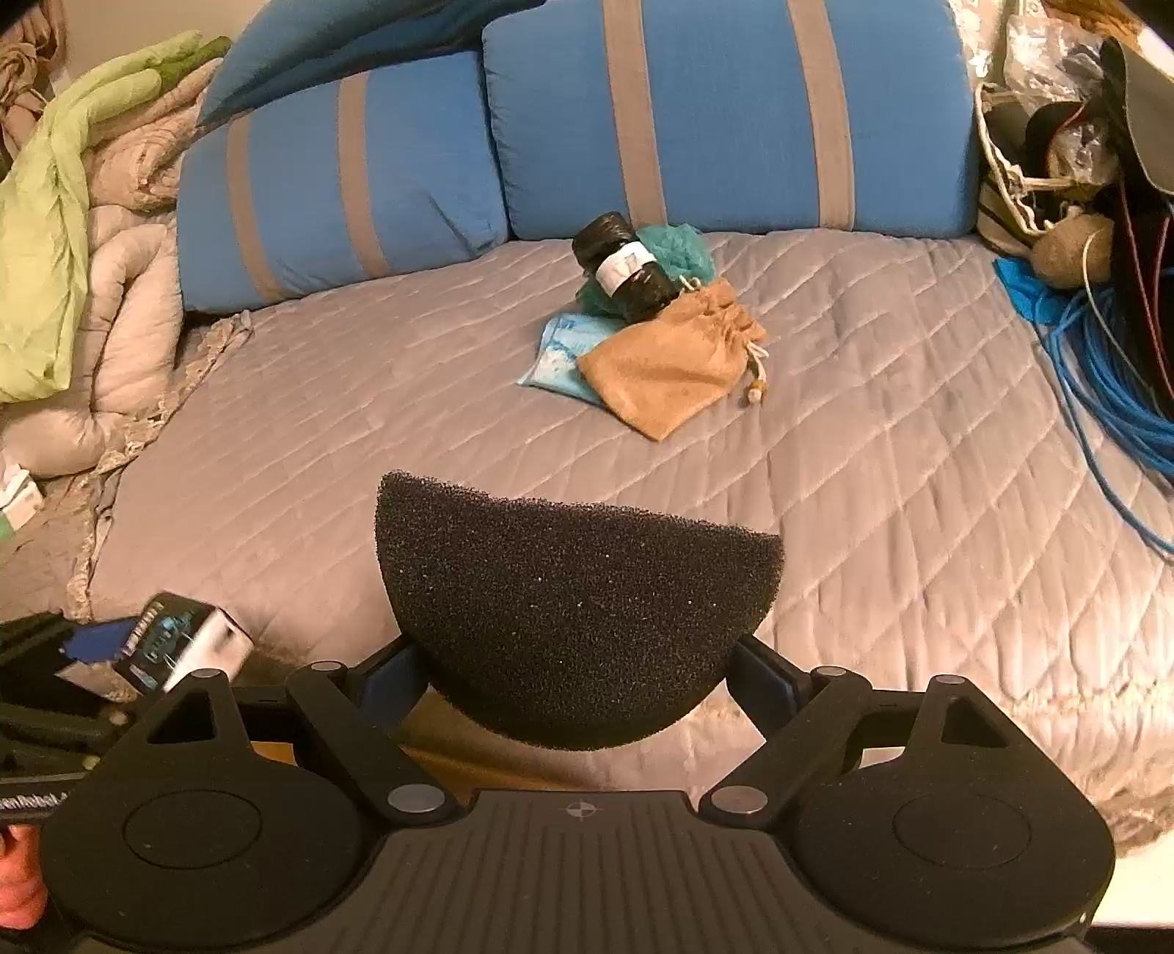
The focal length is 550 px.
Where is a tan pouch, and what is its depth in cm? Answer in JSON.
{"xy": [679, 362], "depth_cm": 36.9}
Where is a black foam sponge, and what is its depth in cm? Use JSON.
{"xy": [569, 627], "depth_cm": 12.6}
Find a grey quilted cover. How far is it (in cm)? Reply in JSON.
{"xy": [910, 455], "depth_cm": 29.8}
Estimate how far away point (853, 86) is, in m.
0.387
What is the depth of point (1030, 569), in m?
0.232
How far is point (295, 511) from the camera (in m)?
0.397
